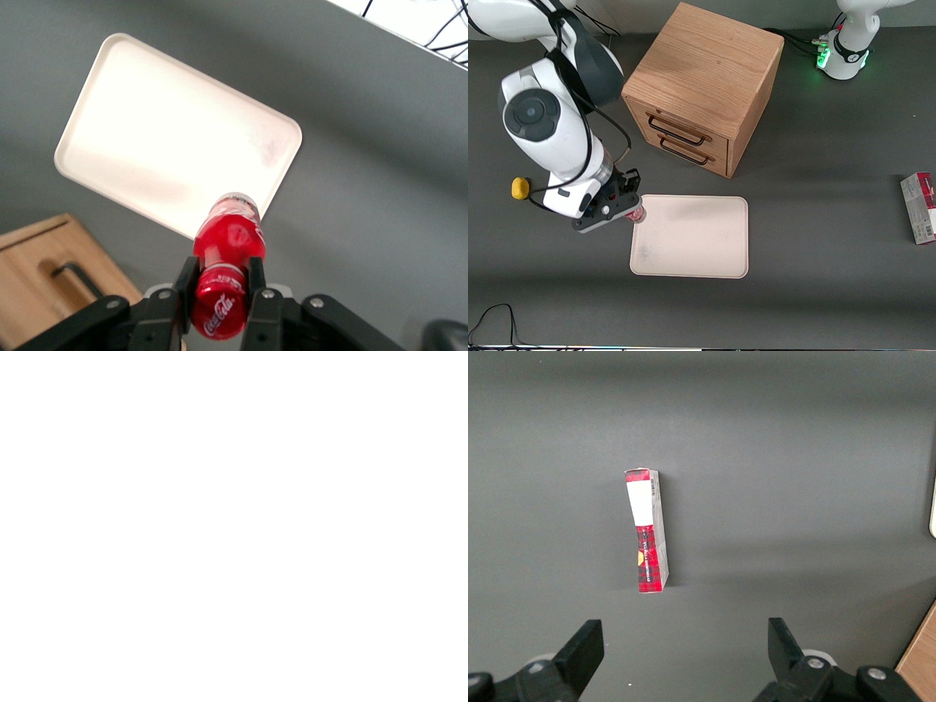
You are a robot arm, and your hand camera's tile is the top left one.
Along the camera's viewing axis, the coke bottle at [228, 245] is 16.5 cm out.
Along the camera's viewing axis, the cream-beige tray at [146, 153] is 50.1 cm out.
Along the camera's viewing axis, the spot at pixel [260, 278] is 12.3 cm out.
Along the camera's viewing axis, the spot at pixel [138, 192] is 50.8 cm out.
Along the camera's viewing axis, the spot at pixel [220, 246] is 16.5 cm out.
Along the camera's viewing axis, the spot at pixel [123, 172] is 50.5 cm out.
